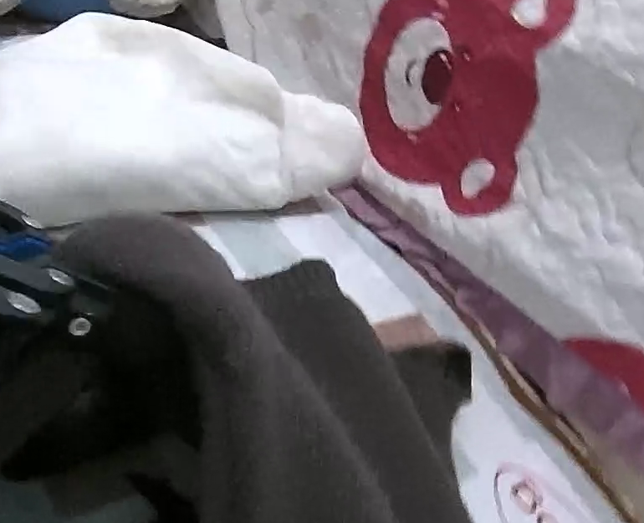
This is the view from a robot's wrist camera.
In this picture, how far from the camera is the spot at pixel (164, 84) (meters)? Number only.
0.52
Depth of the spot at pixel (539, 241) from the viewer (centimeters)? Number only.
48
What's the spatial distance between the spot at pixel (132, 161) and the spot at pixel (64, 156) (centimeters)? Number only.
5
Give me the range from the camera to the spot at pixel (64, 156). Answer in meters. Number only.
0.41
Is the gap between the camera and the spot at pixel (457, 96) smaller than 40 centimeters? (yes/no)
No
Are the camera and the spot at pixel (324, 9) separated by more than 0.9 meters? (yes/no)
No
